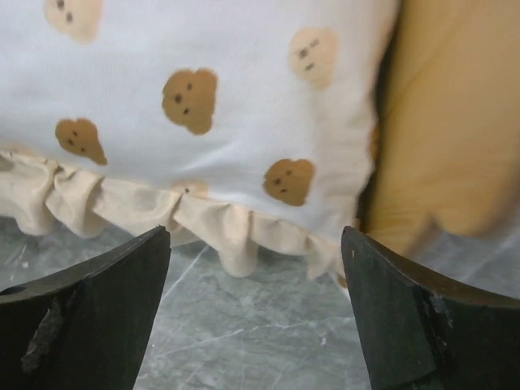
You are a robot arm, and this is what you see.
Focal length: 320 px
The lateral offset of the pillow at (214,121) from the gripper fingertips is 0.028 m to the left.
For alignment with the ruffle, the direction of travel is left.
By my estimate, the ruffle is 0.249 m from the camera.
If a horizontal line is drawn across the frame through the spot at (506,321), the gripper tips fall above it.
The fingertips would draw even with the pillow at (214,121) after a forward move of 0.079 m.
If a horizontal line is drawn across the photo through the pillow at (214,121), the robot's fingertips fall below it.
